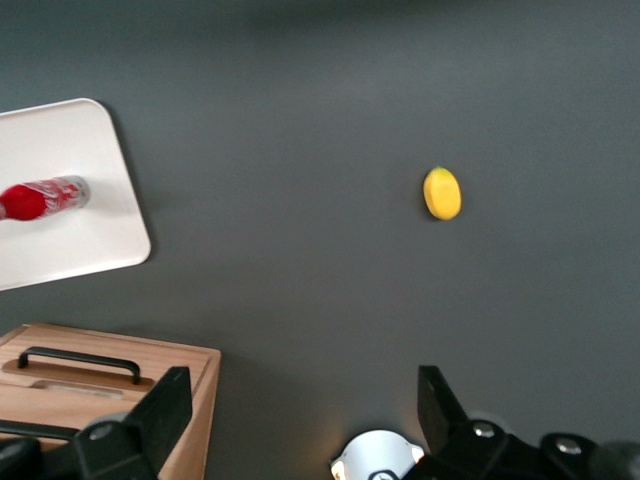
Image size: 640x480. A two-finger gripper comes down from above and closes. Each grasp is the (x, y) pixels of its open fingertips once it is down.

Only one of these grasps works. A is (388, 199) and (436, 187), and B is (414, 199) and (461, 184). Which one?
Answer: B

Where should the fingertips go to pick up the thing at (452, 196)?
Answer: [[433, 219], [446, 165]]

